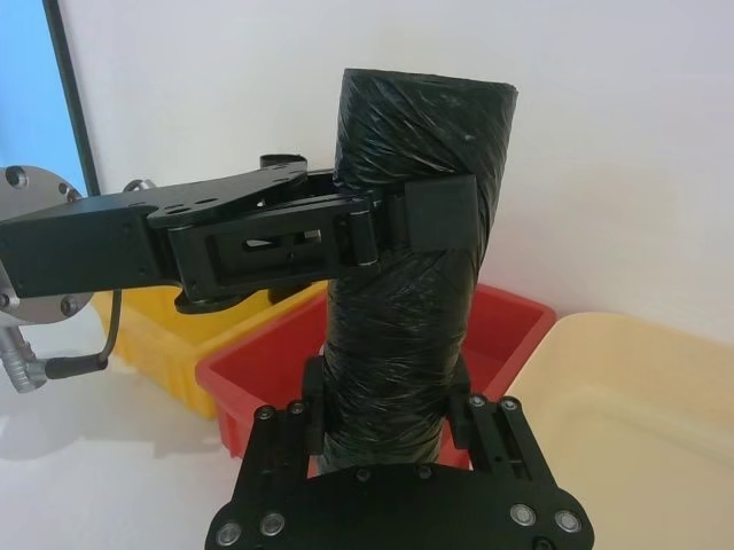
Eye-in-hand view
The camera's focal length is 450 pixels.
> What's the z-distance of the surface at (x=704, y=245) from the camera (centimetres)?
31.8
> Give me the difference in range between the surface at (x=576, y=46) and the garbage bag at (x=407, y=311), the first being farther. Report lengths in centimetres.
19.3
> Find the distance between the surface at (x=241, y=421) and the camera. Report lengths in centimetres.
26.8
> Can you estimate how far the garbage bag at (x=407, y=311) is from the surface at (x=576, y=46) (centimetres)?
29.5
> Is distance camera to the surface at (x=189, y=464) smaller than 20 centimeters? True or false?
False.
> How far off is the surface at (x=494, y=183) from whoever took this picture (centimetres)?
12.1
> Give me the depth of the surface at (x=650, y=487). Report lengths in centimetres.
30.6
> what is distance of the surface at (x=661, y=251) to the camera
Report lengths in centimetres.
33.6
